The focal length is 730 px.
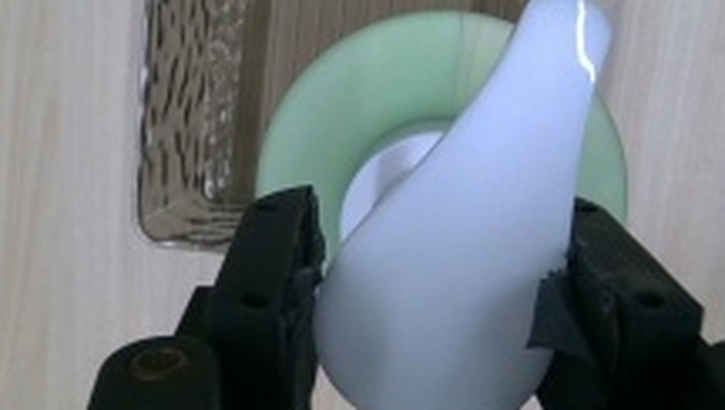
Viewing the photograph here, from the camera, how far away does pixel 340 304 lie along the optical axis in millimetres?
97

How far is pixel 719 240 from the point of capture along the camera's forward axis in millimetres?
336

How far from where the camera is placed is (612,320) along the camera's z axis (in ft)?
0.256

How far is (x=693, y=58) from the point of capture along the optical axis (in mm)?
322

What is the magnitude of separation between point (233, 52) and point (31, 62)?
0.100 m

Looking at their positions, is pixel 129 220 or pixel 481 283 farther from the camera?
pixel 129 220

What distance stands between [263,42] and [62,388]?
0.210 metres

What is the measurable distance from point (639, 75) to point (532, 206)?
261 millimetres

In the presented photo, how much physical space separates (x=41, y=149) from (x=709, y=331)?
334mm

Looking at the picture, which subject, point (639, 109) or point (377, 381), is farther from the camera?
point (639, 109)

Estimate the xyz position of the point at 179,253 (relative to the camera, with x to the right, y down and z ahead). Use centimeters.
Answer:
(-9.1, 2.4, 36.1)

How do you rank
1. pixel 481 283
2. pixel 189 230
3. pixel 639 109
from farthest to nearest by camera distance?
pixel 639 109
pixel 189 230
pixel 481 283

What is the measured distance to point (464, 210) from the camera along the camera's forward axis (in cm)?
9.2

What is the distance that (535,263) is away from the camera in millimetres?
93

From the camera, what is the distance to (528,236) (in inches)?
3.64

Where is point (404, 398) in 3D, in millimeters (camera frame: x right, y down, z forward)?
(6, 26, 97)

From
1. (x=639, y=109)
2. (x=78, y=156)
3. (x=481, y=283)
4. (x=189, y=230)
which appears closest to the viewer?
(x=481, y=283)

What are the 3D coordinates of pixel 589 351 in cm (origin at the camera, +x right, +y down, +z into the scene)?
(2.6, 1.7, 8.3)

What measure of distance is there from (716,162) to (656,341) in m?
0.287

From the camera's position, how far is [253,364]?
0.076 metres

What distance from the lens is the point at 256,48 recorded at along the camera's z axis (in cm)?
33.5

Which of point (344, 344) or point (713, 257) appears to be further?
point (713, 257)

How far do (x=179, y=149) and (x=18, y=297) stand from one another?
0.446 ft
